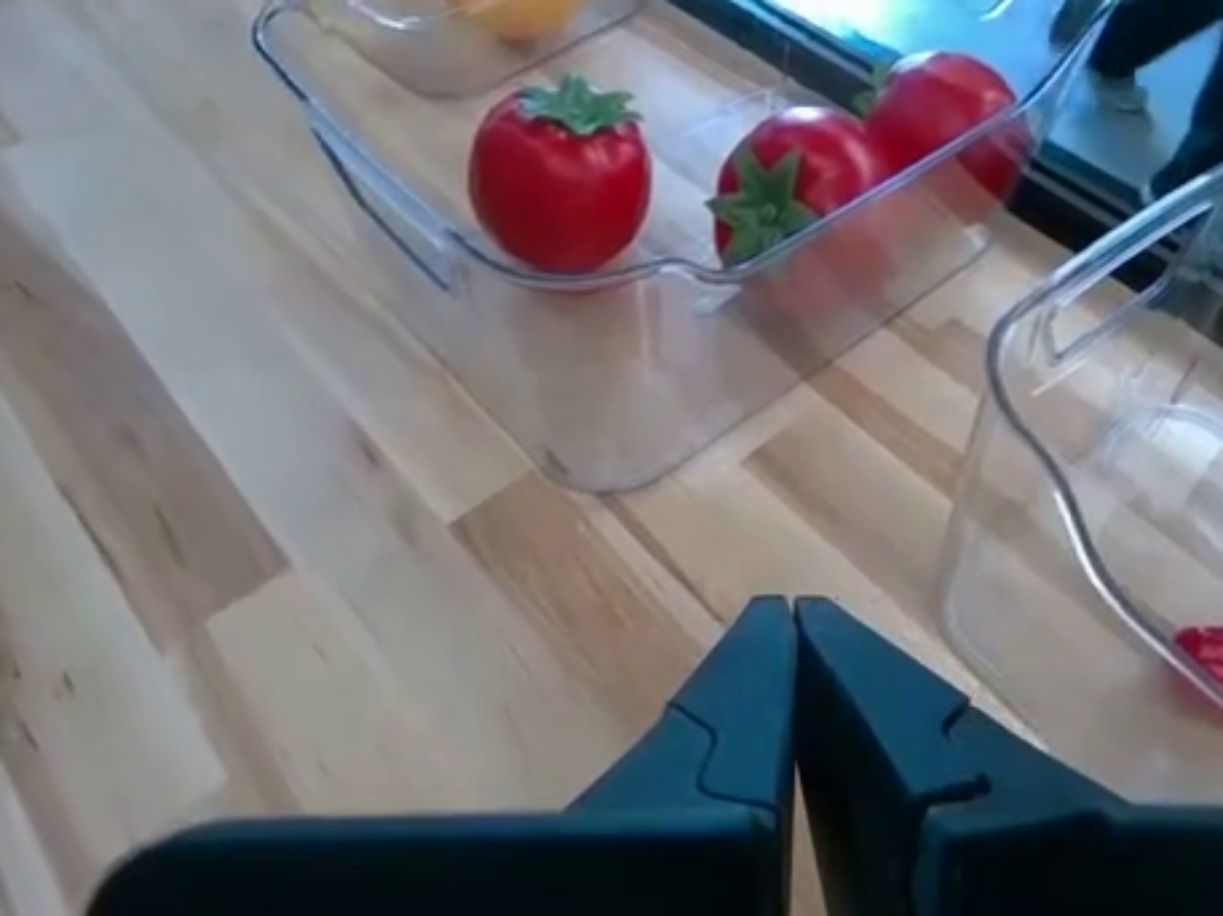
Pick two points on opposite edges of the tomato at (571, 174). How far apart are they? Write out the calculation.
Physical span ≈ 6.5 cm
Endpoints: (469, 174), (648, 174)
Span in pixels = 648 - 469 = 179 px
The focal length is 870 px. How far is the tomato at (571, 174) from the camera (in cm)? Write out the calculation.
Depth = focal length · physical span / span in pixels = 870 · 6.5 / 179 = 31.6 cm
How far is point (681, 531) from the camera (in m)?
0.289
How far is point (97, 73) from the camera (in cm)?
42.1
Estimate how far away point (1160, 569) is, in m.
0.288
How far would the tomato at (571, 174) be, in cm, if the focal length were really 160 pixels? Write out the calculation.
Depth = focal length · physical span / span in pixels = 160 · 6.5 / 179 = 5.8 cm
